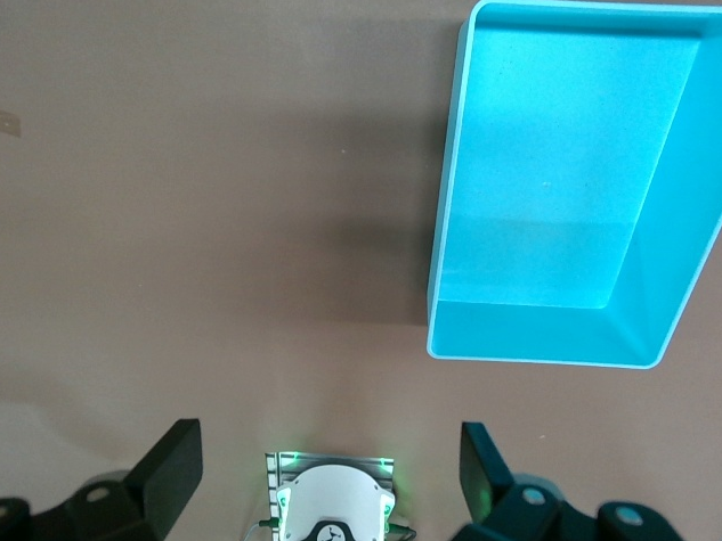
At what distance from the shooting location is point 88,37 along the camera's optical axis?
417mm

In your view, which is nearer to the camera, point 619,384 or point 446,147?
point 446,147

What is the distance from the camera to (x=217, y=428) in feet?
2.12

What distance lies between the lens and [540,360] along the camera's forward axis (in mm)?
447

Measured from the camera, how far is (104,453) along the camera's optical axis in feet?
2.24

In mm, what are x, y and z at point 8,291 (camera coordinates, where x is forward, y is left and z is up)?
(551, 442, -26)

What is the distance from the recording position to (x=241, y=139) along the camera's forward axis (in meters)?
0.46

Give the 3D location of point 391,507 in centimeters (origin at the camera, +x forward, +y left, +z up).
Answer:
(68.7, -4.8, -37.3)

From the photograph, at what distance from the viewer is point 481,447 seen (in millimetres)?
127

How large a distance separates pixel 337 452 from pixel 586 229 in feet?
1.52

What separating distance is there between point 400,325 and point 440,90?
27.4cm

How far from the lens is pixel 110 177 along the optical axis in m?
0.48

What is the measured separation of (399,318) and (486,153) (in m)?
0.22

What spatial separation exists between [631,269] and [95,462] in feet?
2.66

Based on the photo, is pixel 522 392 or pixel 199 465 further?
pixel 522 392

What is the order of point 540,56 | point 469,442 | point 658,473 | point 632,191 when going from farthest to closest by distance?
point 658,473, point 632,191, point 540,56, point 469,442

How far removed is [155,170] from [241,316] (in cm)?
19.7

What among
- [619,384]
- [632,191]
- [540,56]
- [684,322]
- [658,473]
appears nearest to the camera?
[540,56]

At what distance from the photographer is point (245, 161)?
1.526 feet

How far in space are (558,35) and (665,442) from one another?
22.61 inches

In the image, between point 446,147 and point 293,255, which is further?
point 293,255

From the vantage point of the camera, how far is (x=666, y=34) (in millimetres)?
396

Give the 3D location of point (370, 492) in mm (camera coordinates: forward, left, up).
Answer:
(662, -14, -337)
